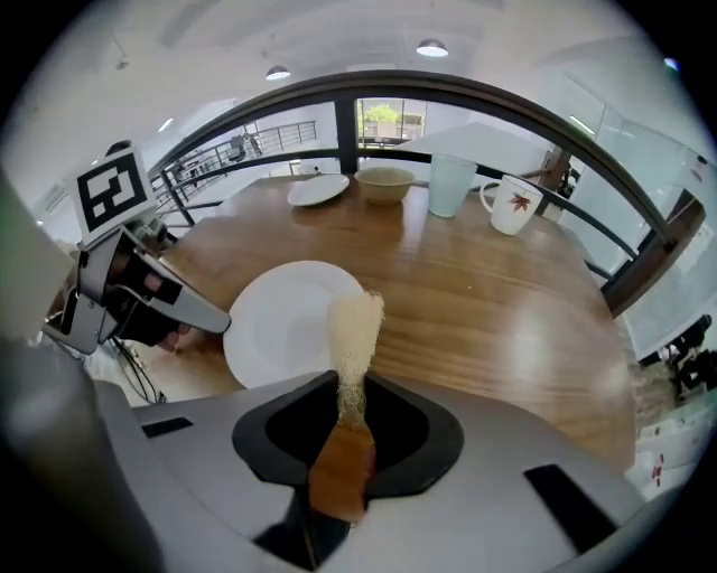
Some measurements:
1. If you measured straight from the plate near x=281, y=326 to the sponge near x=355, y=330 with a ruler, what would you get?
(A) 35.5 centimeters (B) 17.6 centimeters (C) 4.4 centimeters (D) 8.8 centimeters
(D) 8.8 centimeters
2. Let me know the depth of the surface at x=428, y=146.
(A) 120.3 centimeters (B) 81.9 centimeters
(A) 120.3 centimeters
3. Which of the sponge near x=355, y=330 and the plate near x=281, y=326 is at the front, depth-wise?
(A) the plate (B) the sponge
(B) the sponge
